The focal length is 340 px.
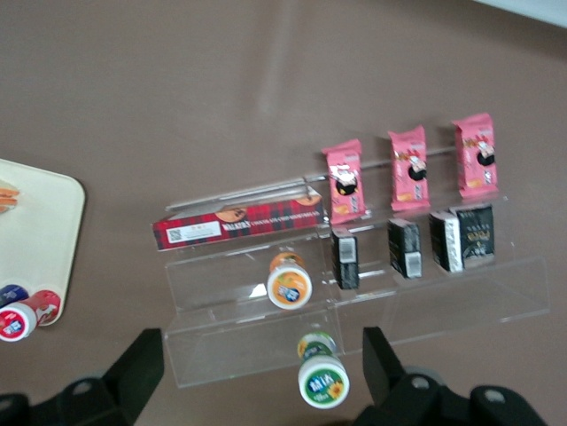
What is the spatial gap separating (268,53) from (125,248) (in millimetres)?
410

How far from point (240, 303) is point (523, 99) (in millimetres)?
599

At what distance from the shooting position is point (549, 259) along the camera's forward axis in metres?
0.610

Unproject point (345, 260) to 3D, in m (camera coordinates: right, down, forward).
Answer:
(0.077, 0.062, 0.450)

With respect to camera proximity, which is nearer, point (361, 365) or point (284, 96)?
point (284, 96)

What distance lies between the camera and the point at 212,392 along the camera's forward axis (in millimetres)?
625

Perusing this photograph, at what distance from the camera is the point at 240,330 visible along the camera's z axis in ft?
1.986

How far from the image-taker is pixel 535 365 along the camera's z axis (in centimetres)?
63.3

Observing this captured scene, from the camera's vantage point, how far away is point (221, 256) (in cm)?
58.7

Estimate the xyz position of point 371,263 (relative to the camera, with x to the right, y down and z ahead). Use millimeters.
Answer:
(147, 87, 596)

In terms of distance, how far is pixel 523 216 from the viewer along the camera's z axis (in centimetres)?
59.9

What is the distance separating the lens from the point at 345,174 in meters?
0.514

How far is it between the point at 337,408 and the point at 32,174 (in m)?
0.679

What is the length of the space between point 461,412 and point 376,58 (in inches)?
22.63

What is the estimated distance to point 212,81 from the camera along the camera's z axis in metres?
0.560

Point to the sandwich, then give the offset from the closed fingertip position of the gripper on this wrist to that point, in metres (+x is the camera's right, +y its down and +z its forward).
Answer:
(7,195), offset (-0.457, -0.083, 0.408)

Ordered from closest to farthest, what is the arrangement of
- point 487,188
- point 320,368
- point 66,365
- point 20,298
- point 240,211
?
point 320,368
point 240,211
point 487,188
point 20,298
point 66,365

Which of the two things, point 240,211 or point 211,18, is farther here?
point 211,18
